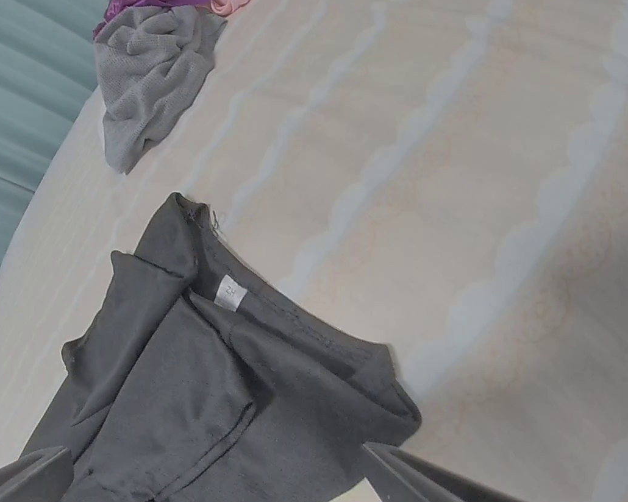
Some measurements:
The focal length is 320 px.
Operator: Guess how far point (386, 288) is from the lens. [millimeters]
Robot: 140 mm
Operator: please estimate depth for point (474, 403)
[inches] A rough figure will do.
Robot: 4 in
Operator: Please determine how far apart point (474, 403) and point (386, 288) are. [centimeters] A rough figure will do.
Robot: 6 cm
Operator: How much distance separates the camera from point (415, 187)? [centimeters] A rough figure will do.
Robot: 15 cm
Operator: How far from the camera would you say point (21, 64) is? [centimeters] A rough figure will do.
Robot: 89 cm
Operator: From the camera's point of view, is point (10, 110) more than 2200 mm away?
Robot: No
